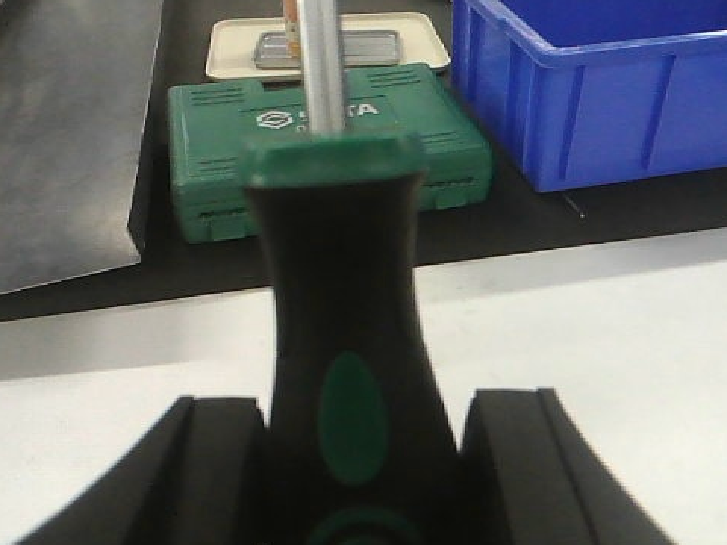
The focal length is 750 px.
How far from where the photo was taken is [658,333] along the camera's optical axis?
0.72 metres

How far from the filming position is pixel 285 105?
2.925ft

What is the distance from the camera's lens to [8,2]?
1.40 metres

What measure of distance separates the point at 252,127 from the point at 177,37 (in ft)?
1.83

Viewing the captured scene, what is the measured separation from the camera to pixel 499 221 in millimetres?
838

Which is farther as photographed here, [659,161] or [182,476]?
[659,161]

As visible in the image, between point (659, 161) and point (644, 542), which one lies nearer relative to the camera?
point (644, 542)

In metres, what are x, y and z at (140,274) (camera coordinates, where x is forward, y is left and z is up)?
(0.782, 0.233, -0.002)

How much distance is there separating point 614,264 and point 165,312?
18.87 inches

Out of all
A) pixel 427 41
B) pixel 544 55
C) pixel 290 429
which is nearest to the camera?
pixel 290 429

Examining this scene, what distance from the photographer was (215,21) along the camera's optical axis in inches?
53.61

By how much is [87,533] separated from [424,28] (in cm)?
131.1

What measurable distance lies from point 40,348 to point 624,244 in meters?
0.62

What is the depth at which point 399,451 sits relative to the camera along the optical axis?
102 millimetres

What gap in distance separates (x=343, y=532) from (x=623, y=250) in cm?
79.2

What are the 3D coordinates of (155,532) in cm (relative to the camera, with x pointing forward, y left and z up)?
(8.7, 2.4, -3.0)

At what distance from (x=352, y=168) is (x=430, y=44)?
121.9 cm

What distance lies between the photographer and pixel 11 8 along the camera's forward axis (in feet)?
4.56

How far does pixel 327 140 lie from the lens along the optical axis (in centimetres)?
9.8

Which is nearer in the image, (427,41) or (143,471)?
(143,471)

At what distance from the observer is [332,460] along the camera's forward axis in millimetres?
101

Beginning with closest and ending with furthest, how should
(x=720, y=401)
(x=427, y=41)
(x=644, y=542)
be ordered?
(x=644, y=542) → (x=720, y=401) → (x=427, y=41)

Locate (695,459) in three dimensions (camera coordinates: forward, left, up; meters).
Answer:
(0.605, -0.265, -0.149)
